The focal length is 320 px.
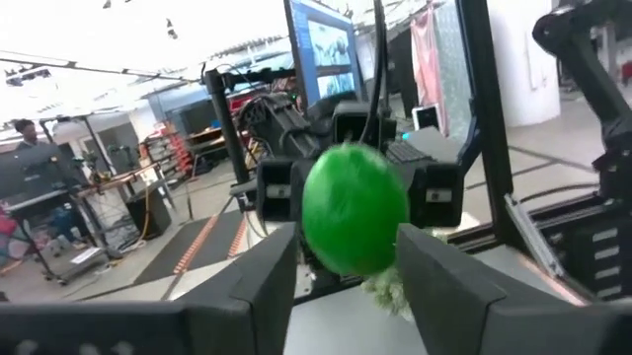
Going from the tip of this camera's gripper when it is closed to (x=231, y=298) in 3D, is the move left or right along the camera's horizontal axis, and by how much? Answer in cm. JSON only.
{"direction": "left", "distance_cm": 2.6}

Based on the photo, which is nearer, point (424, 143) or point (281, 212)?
point (281, 212)

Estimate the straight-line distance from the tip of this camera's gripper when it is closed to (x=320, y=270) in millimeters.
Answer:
551

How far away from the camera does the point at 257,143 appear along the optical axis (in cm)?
58.1

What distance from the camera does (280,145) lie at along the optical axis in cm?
50.5

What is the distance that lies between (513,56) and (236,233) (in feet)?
12.026

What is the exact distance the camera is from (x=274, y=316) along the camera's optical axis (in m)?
0.073

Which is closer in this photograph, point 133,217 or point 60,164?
point 60,164

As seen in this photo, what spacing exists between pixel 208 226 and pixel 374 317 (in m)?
3.485

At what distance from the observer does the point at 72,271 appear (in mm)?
3394

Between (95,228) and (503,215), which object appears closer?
(503,215)

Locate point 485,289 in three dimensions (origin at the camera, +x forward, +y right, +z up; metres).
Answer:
(0.062, 0.033, -0.021)

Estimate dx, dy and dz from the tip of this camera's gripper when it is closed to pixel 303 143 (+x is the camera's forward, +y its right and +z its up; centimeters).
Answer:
(37.8, -3.3, 7.5)

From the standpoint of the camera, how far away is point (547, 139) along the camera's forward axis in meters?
3.312

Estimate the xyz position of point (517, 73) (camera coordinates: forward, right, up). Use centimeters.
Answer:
(366.5, 230.2, 124.0)

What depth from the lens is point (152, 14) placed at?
4.371 metres

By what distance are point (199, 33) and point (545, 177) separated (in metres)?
4.613

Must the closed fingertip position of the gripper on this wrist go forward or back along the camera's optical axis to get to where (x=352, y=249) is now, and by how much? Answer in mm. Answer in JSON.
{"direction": "forward", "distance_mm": 34}

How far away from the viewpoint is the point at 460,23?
0.504 metres

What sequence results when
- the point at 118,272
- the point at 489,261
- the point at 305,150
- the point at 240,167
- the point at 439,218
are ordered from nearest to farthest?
1. the point at 439,218
2. the point at 305,150
3. the point at 489,261
4. the point at 240,167
5. the point at 118,272

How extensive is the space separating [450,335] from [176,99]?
18.136 feet

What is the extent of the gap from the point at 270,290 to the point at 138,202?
4.405 metres

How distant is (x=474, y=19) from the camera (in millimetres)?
493

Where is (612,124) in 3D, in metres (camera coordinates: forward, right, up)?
(0.548, 0.509, 0.097)

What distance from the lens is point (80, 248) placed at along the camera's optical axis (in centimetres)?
373.5

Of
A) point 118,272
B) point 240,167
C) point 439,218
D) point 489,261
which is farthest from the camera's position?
point 118,272

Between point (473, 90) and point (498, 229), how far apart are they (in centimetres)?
26.5
